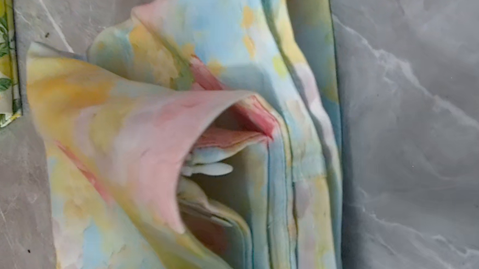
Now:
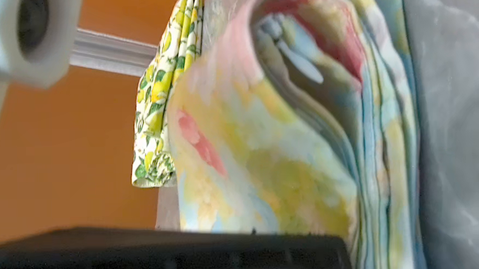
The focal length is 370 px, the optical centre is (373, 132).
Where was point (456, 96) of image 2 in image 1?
[352, 100]
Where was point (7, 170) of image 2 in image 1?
out of view
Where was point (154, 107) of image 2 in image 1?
out of view
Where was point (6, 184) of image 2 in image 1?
out of view
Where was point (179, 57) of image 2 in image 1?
out of view
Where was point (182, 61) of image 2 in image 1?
out of view
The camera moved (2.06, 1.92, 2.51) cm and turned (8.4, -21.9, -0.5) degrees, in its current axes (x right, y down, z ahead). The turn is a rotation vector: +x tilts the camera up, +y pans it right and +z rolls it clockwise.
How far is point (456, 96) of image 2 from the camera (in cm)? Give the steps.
In image 1: (352, 100)
Lens distortion: small
Without the rotation = (352, 100) rotated by (-8.4, 21.9, 0.5) degrees = (498, 155)
Parallax in y = 155 - 96 = 59 px
Pixels from centre = 155 - 132 = 23 px
Depth = (focal length × move down - pixels from centre × move ahead) / parallax = (370 × 1.92 - 23 × 2.51) / 59 = (710.4 - 57.73) / 59 = 652.67 / 59 = 11.1 cm
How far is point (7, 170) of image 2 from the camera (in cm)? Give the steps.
In image 1: out of view, so can't triangulate
Depth ≈ 52.8 cm
